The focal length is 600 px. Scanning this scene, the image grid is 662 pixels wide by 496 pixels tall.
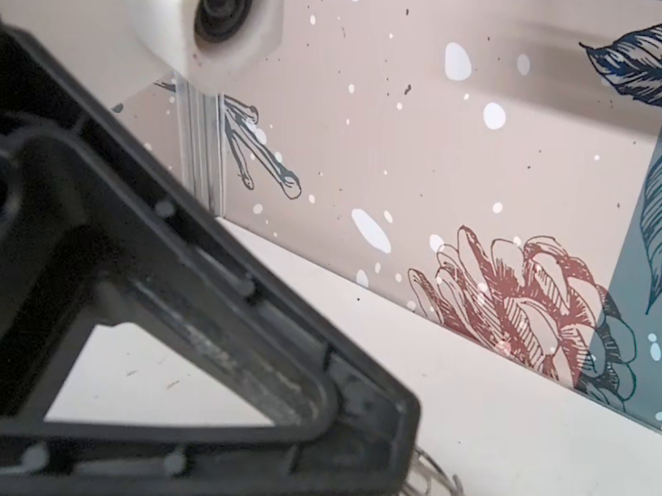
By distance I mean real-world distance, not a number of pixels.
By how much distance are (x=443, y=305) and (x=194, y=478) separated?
0.62 metres

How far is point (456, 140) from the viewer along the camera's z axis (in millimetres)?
625

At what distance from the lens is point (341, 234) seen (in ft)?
2.47

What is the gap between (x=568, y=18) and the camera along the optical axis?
20.79 inches

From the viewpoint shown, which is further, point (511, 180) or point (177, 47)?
point (511, 180)

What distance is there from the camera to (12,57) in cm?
9.4

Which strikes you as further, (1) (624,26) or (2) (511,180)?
(2) (511,180)

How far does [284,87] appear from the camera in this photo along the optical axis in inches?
29.91

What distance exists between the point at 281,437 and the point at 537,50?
543 mm

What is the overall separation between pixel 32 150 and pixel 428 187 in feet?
1.94

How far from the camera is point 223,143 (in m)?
0.85

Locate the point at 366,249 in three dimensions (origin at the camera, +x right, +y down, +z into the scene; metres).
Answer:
(0.046, 0.005, 0.734)

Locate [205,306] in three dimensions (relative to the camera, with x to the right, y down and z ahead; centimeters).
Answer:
(-1.9, 0.9, 9.5)

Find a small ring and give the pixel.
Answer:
(429, 495)

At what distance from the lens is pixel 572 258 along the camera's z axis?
1.865 ft

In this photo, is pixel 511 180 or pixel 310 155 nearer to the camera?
pixel 511 180

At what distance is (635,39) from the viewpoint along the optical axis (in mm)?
496
